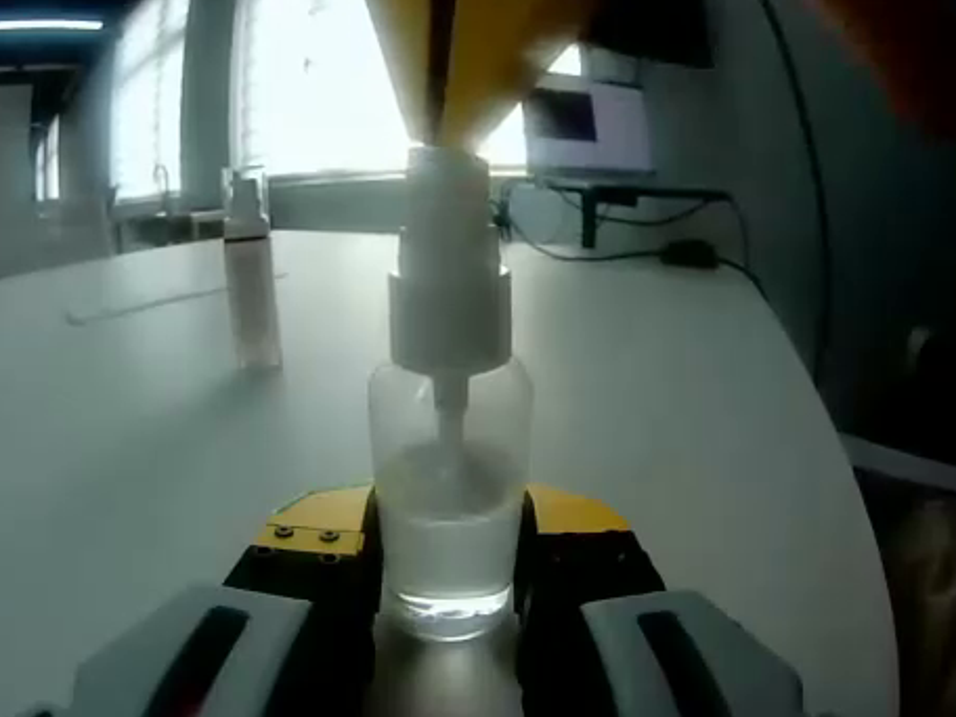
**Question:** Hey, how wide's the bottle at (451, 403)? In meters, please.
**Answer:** About 0.031 m across.

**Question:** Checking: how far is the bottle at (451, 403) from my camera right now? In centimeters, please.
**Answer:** Roughly 7.6 cm.

